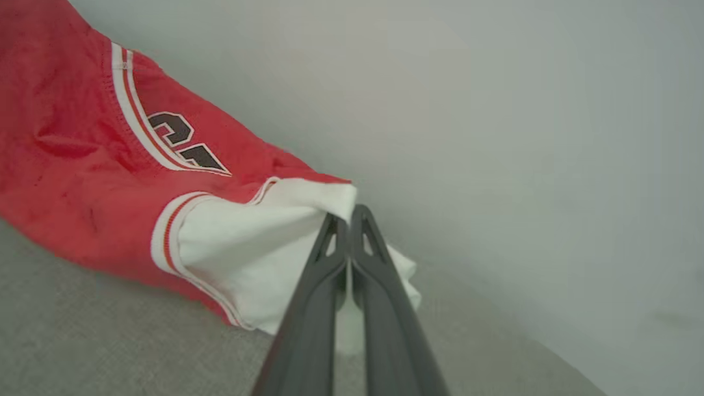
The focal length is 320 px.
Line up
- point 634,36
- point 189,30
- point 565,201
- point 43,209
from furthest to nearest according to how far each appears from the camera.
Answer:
point 189,30 > point 565,201 > point 634,36 > point 43,209

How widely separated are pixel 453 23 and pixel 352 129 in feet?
0.554

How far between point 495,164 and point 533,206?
0.242 feet

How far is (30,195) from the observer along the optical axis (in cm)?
21.9

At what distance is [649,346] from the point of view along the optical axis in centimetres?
43.7

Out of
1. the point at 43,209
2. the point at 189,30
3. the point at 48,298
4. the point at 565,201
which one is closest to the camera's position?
the point at 48,298

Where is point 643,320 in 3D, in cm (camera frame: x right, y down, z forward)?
(39.6, 16.6, 42.0)

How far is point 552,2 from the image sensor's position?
0.906ft

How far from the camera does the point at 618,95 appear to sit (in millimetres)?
297

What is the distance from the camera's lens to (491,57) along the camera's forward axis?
31.7 centimetres

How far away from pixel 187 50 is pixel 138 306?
1.256 ft

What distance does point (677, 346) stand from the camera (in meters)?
0.421

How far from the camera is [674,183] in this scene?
1.046 ft

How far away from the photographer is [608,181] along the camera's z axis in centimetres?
34.2

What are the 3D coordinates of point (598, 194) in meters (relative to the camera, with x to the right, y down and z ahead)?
(0.275, -0.004, 0.352)

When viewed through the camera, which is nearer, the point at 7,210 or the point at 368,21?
the point at 7,210

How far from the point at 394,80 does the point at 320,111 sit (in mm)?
109

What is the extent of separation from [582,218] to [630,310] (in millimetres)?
168

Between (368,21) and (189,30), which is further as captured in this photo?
(189,30)

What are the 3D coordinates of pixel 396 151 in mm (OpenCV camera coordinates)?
(58, -60, 412)

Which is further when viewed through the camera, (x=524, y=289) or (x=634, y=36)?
(x=524, y=289)

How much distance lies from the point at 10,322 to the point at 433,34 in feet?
1.337

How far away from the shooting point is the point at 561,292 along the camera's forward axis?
44.1cm
